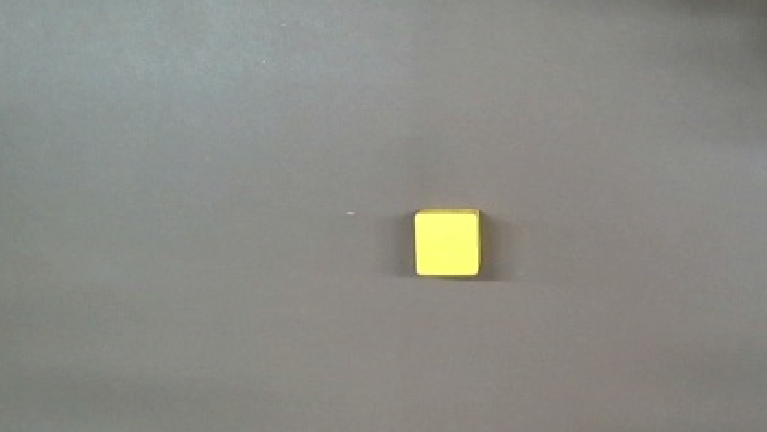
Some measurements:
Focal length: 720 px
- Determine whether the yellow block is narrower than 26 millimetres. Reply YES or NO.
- NO.
